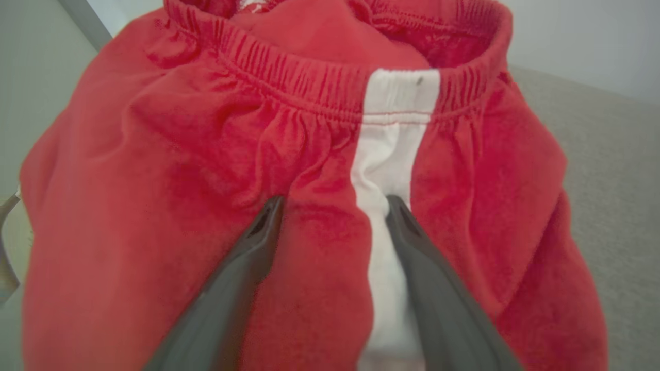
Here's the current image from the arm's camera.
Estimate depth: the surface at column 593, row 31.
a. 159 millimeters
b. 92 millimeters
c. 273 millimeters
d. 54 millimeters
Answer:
c.
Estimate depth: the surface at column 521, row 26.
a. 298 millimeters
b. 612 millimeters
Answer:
a.
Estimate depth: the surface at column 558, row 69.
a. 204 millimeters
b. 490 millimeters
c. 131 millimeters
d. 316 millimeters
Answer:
d.
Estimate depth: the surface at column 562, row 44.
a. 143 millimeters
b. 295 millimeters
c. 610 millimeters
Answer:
b.
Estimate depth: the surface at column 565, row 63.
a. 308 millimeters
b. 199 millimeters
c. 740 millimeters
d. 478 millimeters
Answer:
a.
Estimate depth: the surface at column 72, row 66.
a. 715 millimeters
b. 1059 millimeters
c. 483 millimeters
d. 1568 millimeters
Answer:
c.
